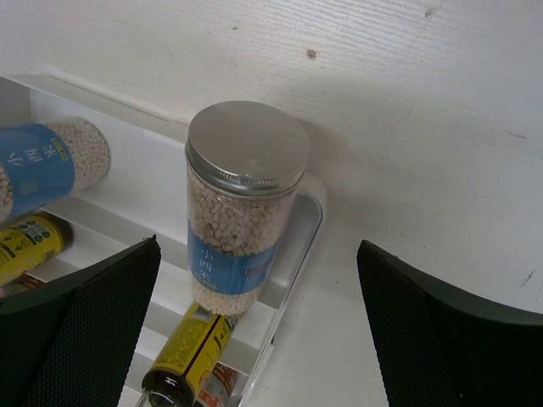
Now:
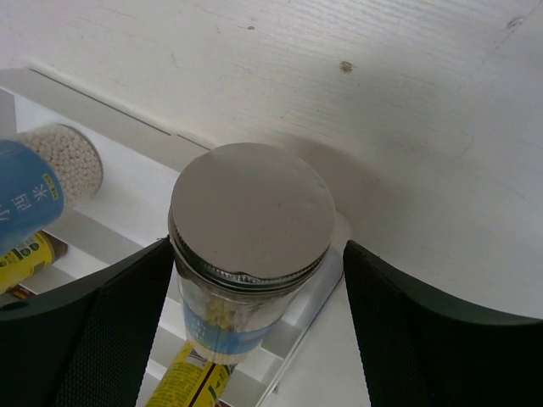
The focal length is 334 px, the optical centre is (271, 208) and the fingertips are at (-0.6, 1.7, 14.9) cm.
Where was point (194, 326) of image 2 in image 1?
[202, 261]
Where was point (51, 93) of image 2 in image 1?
[66, 89]
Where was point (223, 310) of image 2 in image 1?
[229, 226]
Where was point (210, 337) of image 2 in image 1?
[216, 272]
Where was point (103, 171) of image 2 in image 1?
[110, 157]
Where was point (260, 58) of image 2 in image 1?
[243, 52]
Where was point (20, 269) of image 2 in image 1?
[34, 253]
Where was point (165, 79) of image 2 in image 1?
[164, 74]
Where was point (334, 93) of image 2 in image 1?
[303, 76]
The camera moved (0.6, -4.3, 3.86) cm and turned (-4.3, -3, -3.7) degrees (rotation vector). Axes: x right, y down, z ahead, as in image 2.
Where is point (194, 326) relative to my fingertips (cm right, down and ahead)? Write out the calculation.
In image 1: (202, 261)
Lens distortion: small
Without the rotation = (202, 261) rotated by (4.3, 3, 3.7) degrees = (218, 231)
Disparity in y = 231 - 326 = -95 px
Pixels from centre = 231 - 208 = 23 px
Depth = (focal length × move down - pixels from centre × move ahead) / disparity = (334 × (-4.3) - 23 × 3.86) / (-95) = (-1436.2 - 88.78) / (-95) = -1524.98 / (-95) = 16.1 cm
Right of the camera = (x - centre x) × depth / focal length = (194 - 271) × 16.1 / 334 = -3.7 cm
Down from the camera = (y - centre y) × depth / focal length = (326 - 208) × 16.1 / 334 = 5.7 cm
Offset = (right, down, depth) - fingertips = (-3.7, 5.7, 16.1) - (-0.6, 1.7, 14.9) = (-3.1, 4.0, 1.2) cm
Would closing now pinch that exact spot? no
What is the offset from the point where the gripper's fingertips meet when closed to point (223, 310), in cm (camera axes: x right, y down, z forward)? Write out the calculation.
In image 1: (229, 226)
Lens distortion: small
Without the rotation = (229, 226) rotated by (4.3, 3, 3.7) degrees = (246, 199)
Disparity in y = 199 - 310 = -111 px
Pixels from centre = 199 - 208 = -9 px
Depth = (focal length × move down - pixels from centre × move ahead) / disparity = (334 × (-4.3) - (-9) × 3.86) / (-111) = (-1436.2 - (-34.74)) / (-111) = -1401.46 / (-111) = 12.6 cm
Right of the camera = (x - centre x) × depth / focal length = (223 - 271) × 12.6 / 334 = -1.8 cm
Down from the camera = (y - centre y) × depth / focal length = (310 - 208) × 12.6 / 334 = 3.8 cm
Offset = (right, down, depth) - fingertips = (-1.8, 3.8, 12.6) - (-0.6, 1.7, 14.9) = (-1.2, 2.1, -2.3) cm
Would closing now pinch that exact spot? maybe
